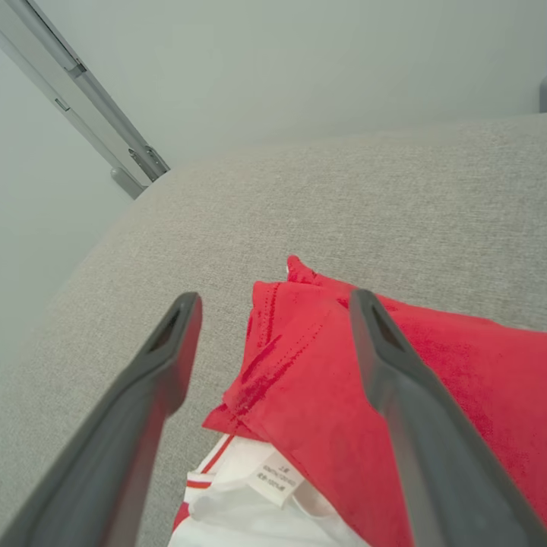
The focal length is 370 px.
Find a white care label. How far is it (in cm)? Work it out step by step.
Pixel: (277, 479)
Endpoints: (260, 465), (292, 492)
Span in pixels = √((292 - 260)² + (492 - 465)²) = 42 px
True span ≈ 2.1 cm
Depth = focal length × true span / span in pixels = 370 × 2.1 / 42 = 18.5 cm
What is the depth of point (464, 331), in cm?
16.9
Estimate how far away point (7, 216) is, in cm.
97.2
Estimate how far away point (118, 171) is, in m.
1.13
